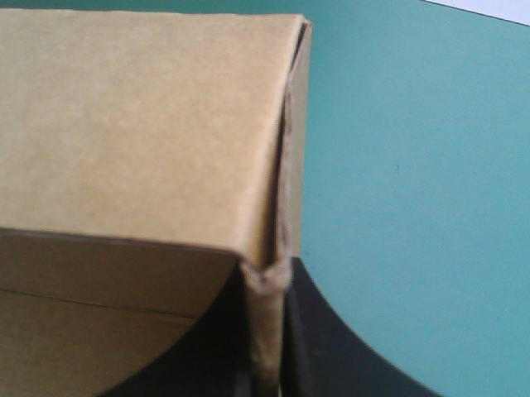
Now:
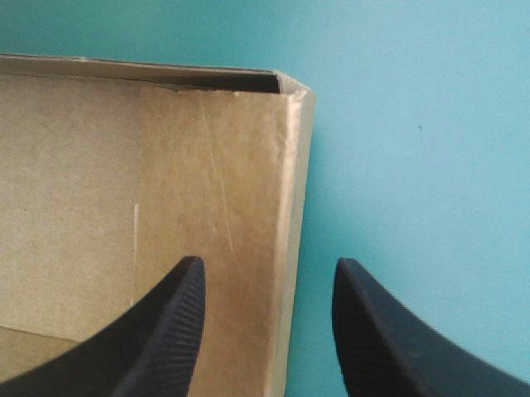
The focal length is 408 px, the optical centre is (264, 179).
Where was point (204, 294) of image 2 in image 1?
on the gripper
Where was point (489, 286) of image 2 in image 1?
[445, 276]
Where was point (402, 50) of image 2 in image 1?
[388, 118]
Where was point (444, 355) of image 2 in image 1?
on the gripper
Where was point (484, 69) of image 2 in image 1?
[440, 136]
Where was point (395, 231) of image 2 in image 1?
[379, 233]
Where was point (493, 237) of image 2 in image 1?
[447, 242]
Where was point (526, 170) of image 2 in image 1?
[468, 200]
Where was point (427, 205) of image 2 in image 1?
[402, 217]
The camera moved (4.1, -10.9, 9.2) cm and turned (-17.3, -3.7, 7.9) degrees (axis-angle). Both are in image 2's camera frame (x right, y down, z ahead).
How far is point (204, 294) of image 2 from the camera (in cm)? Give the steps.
In image 1: it moves with the camera, so can't triangulate
Depth by eye ≈ 11.9 cm
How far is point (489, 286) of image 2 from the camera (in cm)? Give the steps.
In image 1: (445, 276)
Lens distortion: small
Corrected for the turn = (445, 276) rotated by (17.3, 3.7, -7.9) degrees = (478, 124)
Parallax in y = 124 - 286 = -162 px
Pixels from centre = 124 - 179 = -55 px
Depth = (focal length × move down - pixels from centre × move ahead) / parallax = (408 × (-10.9) - (-55) × 9.2) / (-162) = (-4447.2 - (-506)) / (-162) = -3941.2 / (-162) = 24.3 cm
